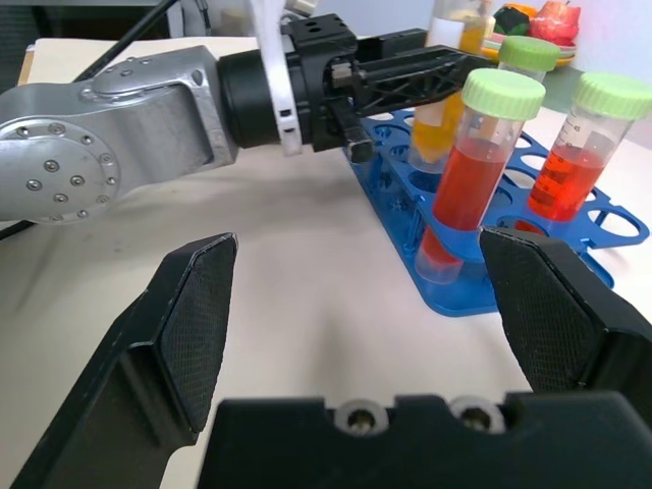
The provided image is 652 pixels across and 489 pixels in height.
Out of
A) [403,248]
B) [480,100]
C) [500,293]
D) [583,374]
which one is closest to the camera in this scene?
[583,374]

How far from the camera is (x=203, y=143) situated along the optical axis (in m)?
0.200

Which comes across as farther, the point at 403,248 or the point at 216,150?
the point at 403,248

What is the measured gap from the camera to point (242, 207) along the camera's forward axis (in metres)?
0.282

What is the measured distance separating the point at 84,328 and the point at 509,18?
67.8 centimetres

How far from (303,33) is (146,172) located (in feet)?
0.333

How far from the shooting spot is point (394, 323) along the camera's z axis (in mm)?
215

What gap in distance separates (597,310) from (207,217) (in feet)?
0.784

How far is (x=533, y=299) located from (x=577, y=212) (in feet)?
0.568

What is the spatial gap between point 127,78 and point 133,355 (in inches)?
6.38

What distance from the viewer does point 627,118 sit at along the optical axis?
7.14 inches

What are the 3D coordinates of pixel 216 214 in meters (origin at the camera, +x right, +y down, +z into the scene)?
(-0.071, -0.020, 0.273)

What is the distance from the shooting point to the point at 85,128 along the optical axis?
170 mm

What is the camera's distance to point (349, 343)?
202mm

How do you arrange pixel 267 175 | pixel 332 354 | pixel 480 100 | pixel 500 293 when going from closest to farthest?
pixel 500 293 < pixel 480 100 < pixel 332 354 < pixel 267 175

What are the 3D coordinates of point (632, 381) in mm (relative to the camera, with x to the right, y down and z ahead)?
(47, 21, 61)

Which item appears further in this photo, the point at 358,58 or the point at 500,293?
the point at 358,58

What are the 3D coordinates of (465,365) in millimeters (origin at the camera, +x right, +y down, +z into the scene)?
(70, 60, 199)

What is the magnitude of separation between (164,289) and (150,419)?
0.068ft

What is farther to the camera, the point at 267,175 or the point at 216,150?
the point at 267,175

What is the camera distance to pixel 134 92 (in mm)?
177

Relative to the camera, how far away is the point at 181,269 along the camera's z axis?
75 millimetres

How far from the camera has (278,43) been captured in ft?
0.578
